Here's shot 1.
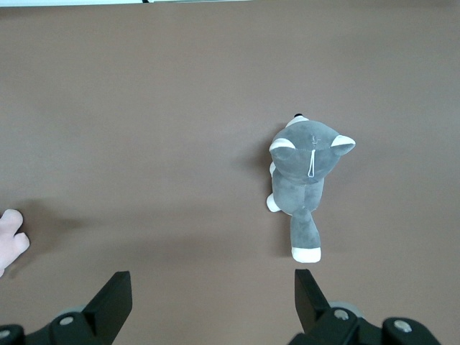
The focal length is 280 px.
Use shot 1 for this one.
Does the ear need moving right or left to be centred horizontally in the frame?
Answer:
Left
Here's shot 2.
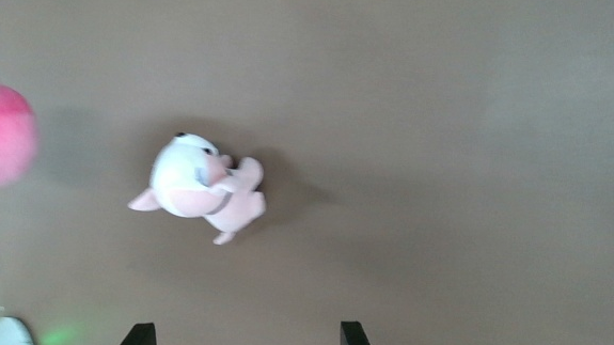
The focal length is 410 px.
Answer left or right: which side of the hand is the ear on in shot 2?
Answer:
Left
